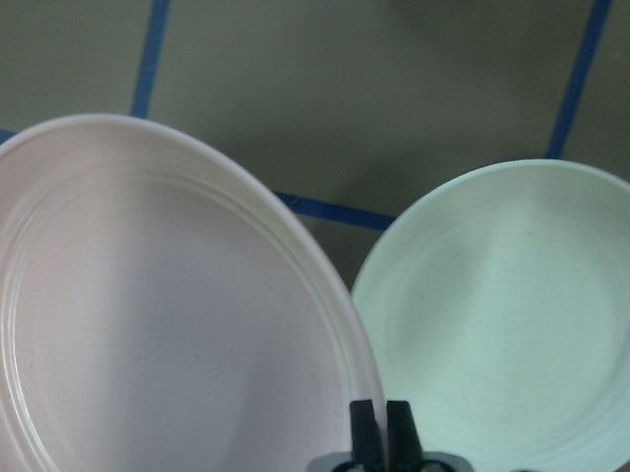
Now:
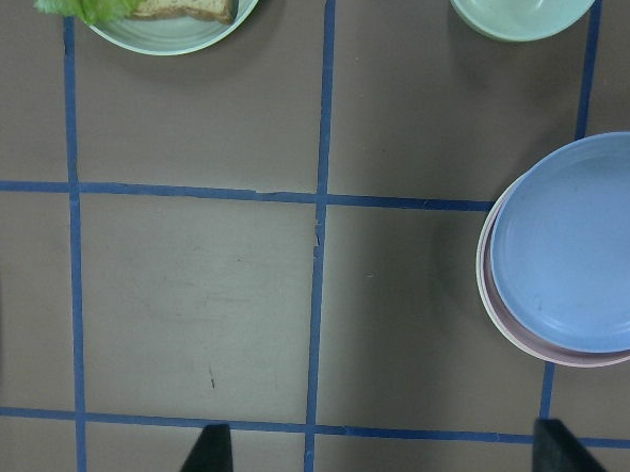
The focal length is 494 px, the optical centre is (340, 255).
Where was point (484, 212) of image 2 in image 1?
[382, 233]
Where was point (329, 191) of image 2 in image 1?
hidden
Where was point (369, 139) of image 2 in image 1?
[210, 80]
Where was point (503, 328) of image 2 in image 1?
hidden
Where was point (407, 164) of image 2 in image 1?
[268, 133]
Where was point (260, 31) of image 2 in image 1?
out of view
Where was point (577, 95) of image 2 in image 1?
[559, 68]
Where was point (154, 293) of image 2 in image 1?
out of view
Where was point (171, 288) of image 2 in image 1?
out of view
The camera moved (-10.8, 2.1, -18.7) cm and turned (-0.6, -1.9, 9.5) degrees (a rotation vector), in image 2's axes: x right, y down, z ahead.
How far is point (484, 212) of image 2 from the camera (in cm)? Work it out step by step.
Same point in image 1: (382, 233)
Lens distortion: small
With the camera's turn undone = (382, 233) rotated by (0.6, 1.9, -9.5) degrees = (394, 220)
Shift in x = 394 - 484 = -90 px
Pixels from centre = 394 - 340 = 54 px
Depth = (focal length * move right - pixels from centre * move ahead) / shift = (494 * (-10.8) - 54 * (-18.7)) / (-90) = (-5335.2 - (-1009.8)) / (-90) = -4325.4 / (-90) = 48.1 cm
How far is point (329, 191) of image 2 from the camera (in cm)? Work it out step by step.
Same point in image 1: hidden, so can't triangulate
Depth ~ 47.9 cm
